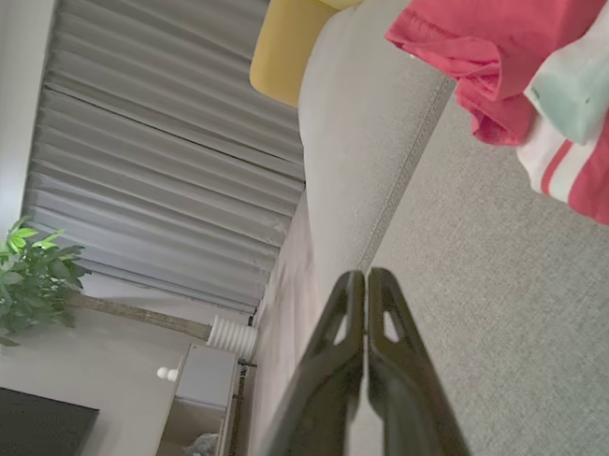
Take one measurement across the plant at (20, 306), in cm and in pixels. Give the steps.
Actual size ≈ 71.9 cm
Edges: (9, 346), (39, 239)
Size in pixels = sqrt((39 - 9)^2 + (346 - 239)^2) = 111 px
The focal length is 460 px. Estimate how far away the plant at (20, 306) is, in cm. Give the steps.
Depth = focal length * actual size / size in pixels = 460 * 71.9 / 111 = 298.0 cm
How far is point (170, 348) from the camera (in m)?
3.418
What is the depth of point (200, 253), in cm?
391.9
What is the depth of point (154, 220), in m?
3.748
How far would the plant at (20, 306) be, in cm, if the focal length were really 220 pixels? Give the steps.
Depth = focal length * actual size / size in pixels = 220 * 71.9 / 111 = 142.5 cm
